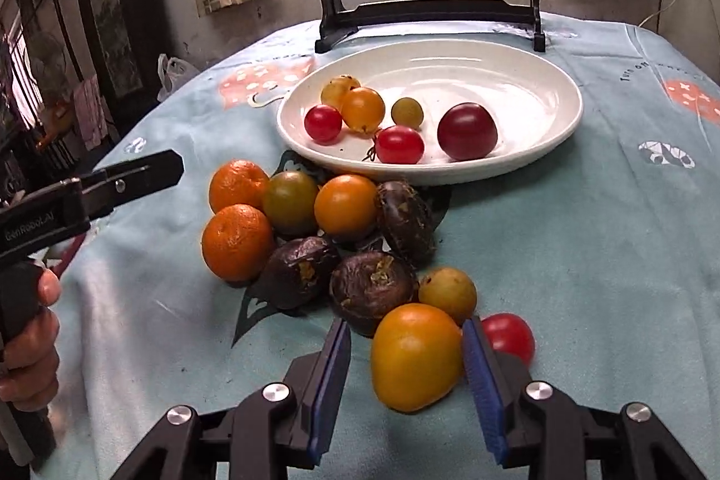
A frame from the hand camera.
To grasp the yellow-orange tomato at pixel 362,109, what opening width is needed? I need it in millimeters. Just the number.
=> 35
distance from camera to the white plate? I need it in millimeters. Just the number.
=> 275
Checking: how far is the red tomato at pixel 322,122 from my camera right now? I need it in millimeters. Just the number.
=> 246
